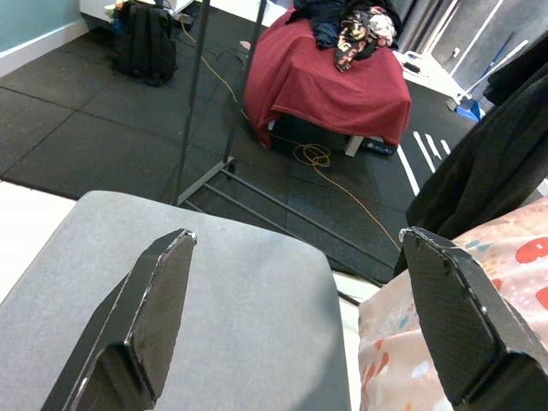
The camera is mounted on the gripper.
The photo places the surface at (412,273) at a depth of 4 inches.
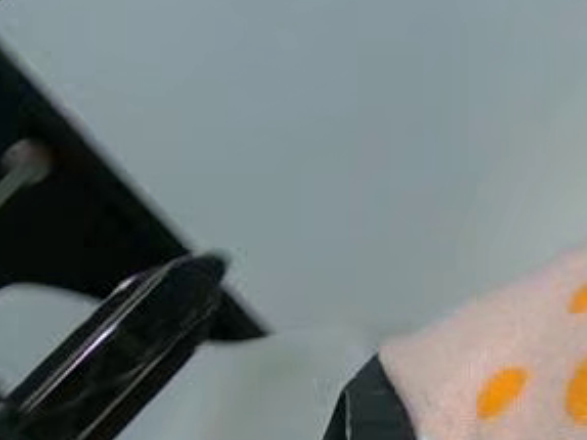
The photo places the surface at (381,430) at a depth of 3 inches.
